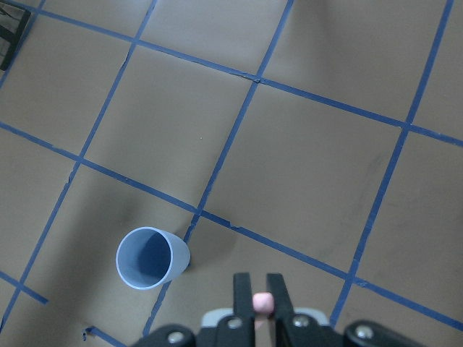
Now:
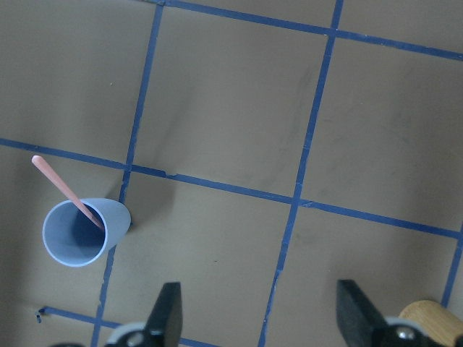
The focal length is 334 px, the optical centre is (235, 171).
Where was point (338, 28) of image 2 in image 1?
[412, 123]
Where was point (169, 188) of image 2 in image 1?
[230, 238]
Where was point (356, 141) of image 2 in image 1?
[420, 230]
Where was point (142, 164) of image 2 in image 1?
[211, 211]
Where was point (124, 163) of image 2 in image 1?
[195, 207]
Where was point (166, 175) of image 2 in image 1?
[230, 226]
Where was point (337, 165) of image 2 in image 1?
[397, 250]
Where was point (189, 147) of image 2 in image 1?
[257, 204]
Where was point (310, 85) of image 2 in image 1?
[380, 169]
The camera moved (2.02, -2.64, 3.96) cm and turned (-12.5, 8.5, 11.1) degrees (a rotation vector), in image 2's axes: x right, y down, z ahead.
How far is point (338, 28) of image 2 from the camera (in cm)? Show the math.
In image 1: (412, 123)
Lens distortion: small
With the camera's turn undone = (412, 123) rotated by (12.5, -8.5, -11.1) degrees = (343, 22)
Shift in y = 22 - 28 = -6 px, too small to triangulate
Depth by eye: about 46.1 cm
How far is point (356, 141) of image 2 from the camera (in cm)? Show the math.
In image 1: (420, 230)
Lens distortion: small
With the camera's turn undone = (420, 230) rotated by (12.5, -8.5, -11.1) degrees = (360, 126)
Shift in y = 126 - 141 = -15 px
Pixels from centre = 126 - 171 = -45 px
Depth = (focal length * move down - pixels from centre * move ahead) / shift = (334 * (-2.64) - (-45) * 3.96) / (-15) = (-881.76 - (-178.2)) / (-15) = -703.56 / (-15) = 46.9 cm
